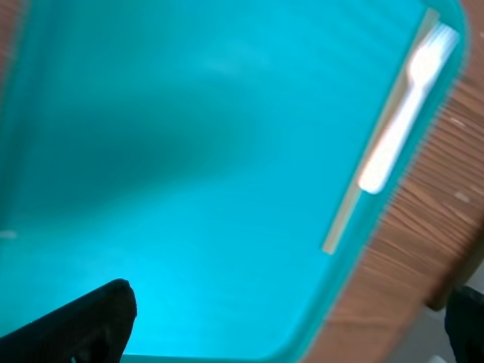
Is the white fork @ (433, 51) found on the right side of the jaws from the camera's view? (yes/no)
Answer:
yes
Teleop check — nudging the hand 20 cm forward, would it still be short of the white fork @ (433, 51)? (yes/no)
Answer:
yes
